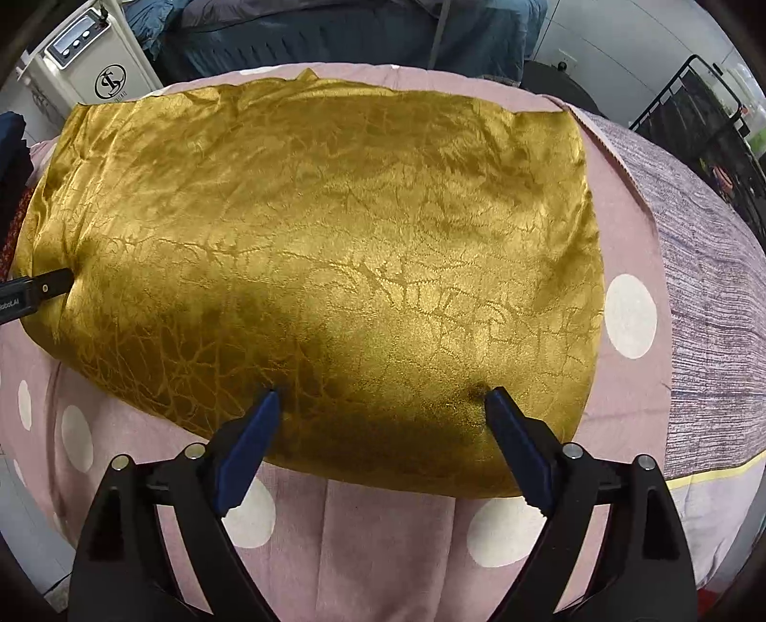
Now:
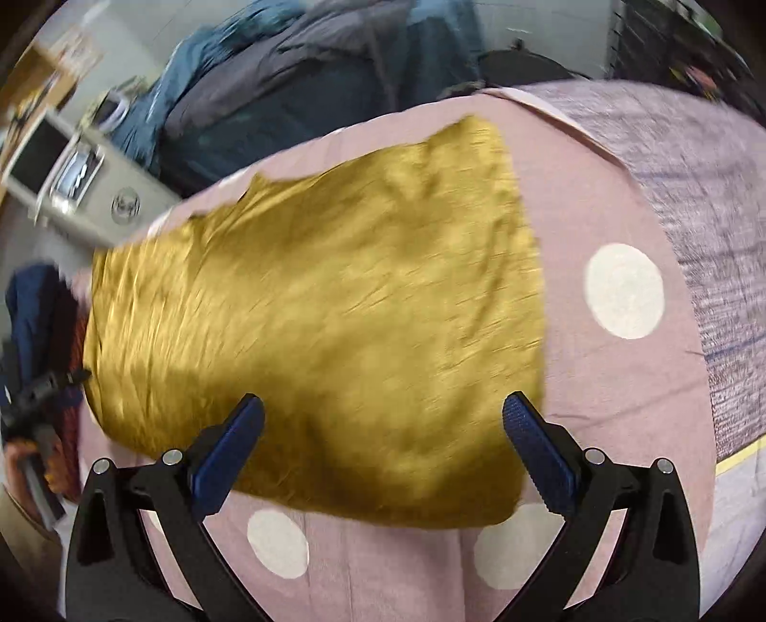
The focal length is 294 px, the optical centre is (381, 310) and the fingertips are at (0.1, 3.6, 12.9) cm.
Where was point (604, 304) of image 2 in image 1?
[613, 320]
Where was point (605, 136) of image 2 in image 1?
[642, 186]
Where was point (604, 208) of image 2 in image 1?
[628, 243]
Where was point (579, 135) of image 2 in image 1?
[624, 174]
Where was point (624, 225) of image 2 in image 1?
[640, 263]
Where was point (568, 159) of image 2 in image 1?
[611, 190]
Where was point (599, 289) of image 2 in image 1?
[612, 306]
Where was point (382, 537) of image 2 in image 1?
[367, 507]
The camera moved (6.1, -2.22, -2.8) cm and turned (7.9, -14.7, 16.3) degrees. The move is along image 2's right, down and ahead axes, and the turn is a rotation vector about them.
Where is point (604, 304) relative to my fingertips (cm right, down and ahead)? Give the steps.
Same point in image 1: (613, 320)
Lens distortion: too large to triangulate
Depth ≈ 14.3 cm
Right of the camera ≈ 13.7 cm
Down from the camera ≈ -0.4 cm
Offset = (right, down, depth) - fingertips = (13.7, -0.4, 14.3) - (0.1, 3.6, 12.9) = (13.6, -4.0, 1.4) cm
Would the fingertips close on that exact spot? no
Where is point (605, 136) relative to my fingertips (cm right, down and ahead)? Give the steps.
Same point in image 1: (642, 186)
Lens distortion: too large to triangulate
Depth ≈ 15.4 cm
Right of the camera ≈ 18.3 cm
Down from the camera ≈ -14.2 cm
Offset = (right, down, depth) - fingertips = (18.3, -14.2, 15.4) - (0.1, 3.6, 12.9) = (18.2, -17.8, 2.5) cm
Would the fingertips close on that exact spot? no
